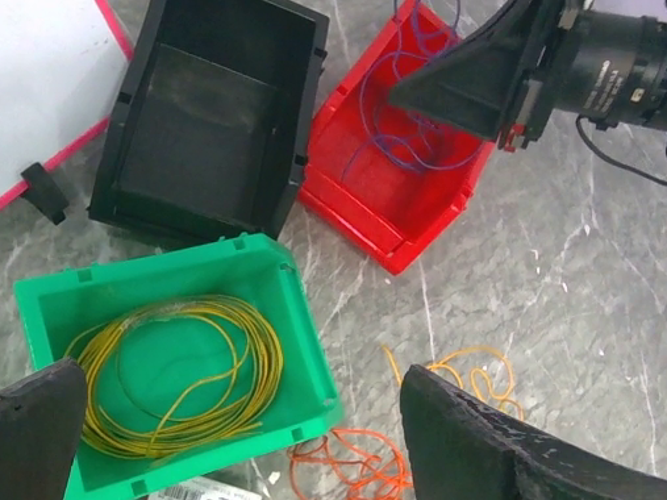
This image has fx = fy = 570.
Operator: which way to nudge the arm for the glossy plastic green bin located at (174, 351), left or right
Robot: Left
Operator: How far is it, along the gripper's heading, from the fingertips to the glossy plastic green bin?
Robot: About 133 mm
